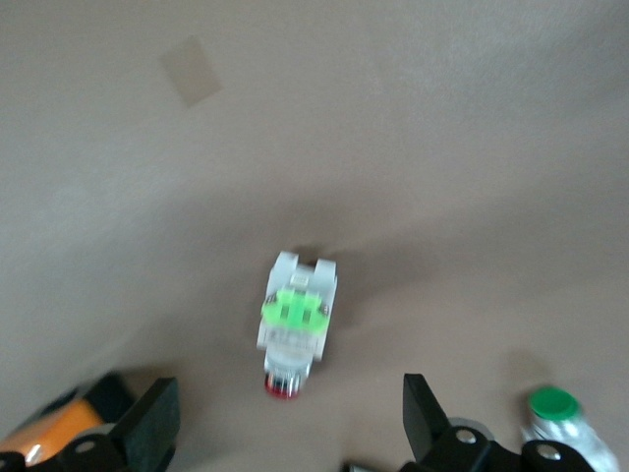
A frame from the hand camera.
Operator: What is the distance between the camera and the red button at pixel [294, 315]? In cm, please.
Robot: 20.6cm
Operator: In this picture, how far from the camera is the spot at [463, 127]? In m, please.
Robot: 0.199m
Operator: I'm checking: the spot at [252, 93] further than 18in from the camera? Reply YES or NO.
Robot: NO
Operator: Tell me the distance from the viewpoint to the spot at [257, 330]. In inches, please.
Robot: 9.4in
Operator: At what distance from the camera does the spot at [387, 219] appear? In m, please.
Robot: 0.214m
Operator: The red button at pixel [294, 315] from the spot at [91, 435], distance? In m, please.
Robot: 0.113m
